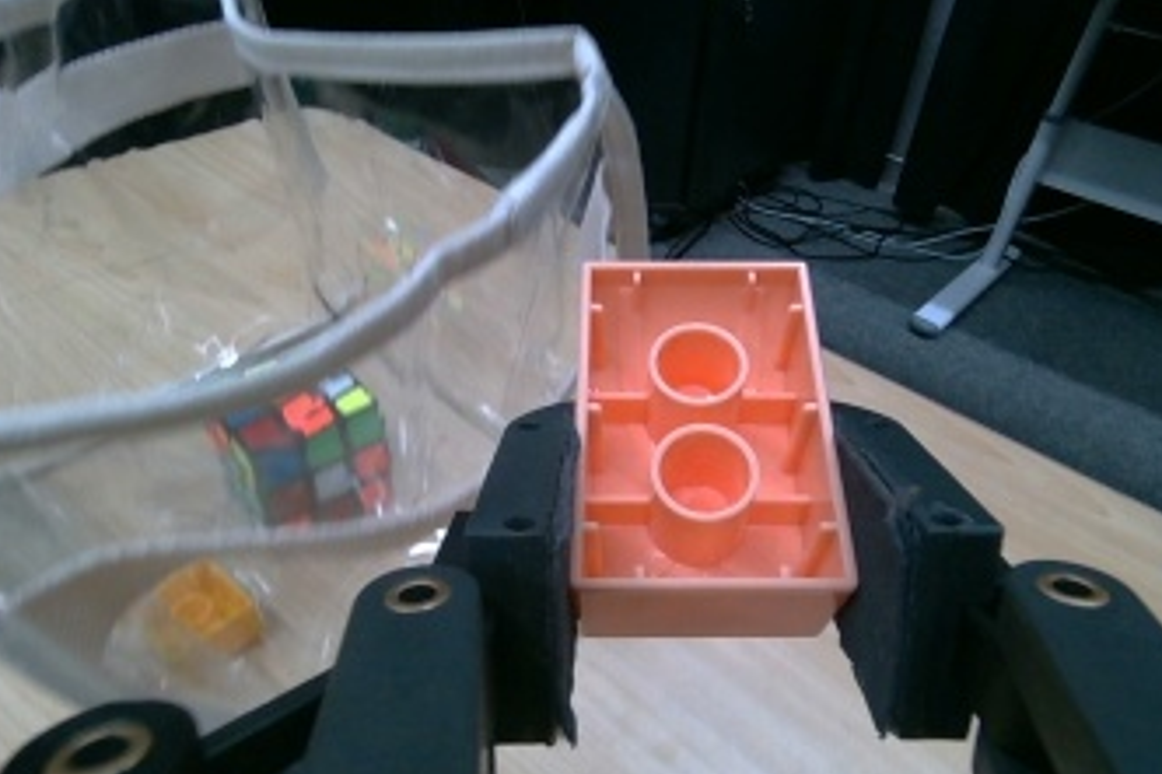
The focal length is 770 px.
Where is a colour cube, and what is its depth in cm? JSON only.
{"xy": [306, 453], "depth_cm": 29.8}
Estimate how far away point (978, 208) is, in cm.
197.6
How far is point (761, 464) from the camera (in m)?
0.100
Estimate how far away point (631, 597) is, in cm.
8.6
